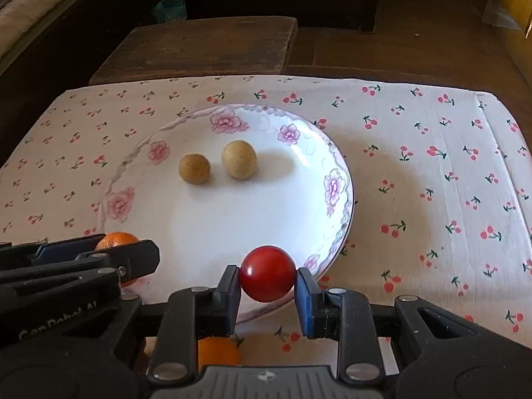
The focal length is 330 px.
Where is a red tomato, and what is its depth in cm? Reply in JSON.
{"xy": [268, 270], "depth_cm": 13.5}
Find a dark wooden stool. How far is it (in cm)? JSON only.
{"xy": [246, 44], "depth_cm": 39.3}
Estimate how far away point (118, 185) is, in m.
0.244
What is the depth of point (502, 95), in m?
0.671
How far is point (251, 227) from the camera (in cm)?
23.7
